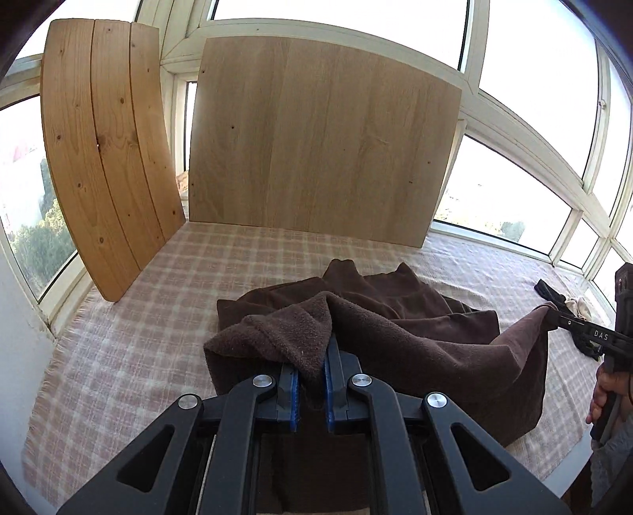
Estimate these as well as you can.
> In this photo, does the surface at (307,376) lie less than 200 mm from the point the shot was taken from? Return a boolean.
True
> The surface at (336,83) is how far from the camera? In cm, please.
37.0 cm
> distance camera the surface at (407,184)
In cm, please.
48.4 cm
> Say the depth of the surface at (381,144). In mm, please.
439 mm
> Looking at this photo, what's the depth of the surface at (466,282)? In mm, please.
486 mm
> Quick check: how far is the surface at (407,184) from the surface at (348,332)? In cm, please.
47.2 cm
